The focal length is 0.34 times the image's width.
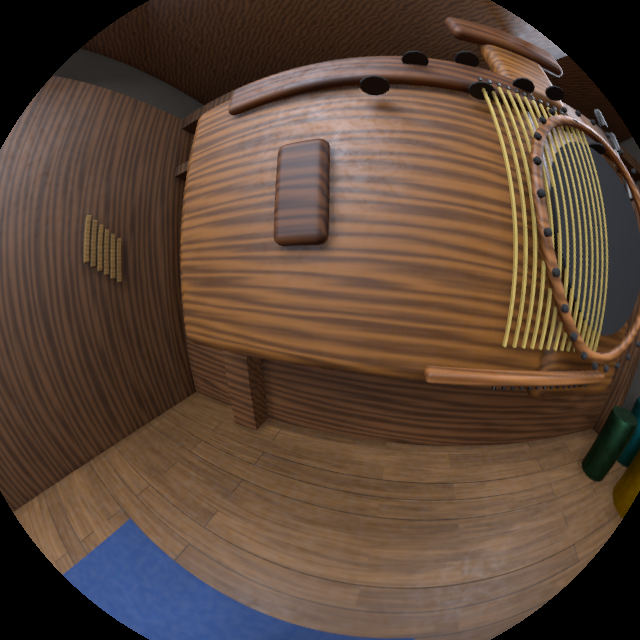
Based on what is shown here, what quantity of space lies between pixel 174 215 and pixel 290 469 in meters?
2.033

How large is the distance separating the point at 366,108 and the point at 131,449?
7.108 ft

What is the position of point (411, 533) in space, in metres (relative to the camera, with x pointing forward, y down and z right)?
(0.610, 1.008, 0.432)

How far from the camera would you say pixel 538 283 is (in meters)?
0.389

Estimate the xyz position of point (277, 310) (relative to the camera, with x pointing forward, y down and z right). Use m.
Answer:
(0.646, -0.028, -0.127)

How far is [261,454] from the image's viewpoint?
46.41 inches

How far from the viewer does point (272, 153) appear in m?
0.539

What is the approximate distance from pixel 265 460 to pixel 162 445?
2.494 feet

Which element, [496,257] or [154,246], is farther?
[154,246]

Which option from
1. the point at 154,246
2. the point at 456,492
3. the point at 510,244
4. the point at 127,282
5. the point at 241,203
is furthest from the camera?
the point at 154,246

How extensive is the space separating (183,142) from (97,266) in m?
1.274

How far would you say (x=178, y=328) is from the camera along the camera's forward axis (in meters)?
1.590

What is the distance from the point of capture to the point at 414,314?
529 mm

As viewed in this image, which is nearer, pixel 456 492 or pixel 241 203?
pixel 241 203

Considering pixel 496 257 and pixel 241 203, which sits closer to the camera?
pixel 496 257

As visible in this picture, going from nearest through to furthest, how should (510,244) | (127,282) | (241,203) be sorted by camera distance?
(510,244), (241,203), (127,282)

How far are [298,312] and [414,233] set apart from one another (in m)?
0.385

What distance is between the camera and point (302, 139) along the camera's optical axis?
503 millimetres

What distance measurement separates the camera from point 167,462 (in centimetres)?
93.7

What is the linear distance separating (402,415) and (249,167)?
1491 millimetres

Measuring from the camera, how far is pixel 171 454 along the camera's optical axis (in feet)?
3.320

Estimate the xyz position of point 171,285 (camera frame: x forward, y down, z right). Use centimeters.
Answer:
(147.7, -28.0, -120.6)

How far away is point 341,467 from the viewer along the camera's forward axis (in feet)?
3.617
